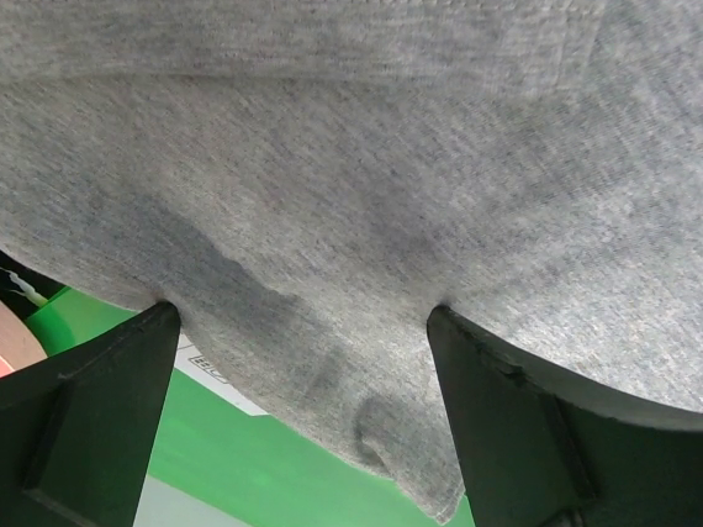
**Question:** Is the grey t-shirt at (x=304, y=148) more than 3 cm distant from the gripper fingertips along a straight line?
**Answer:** Yes

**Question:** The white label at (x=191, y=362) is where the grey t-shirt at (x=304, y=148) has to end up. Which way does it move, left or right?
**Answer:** Left

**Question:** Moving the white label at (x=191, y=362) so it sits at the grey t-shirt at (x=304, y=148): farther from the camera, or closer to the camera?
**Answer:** Closer

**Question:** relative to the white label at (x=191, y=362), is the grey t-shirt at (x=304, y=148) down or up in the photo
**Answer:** Up

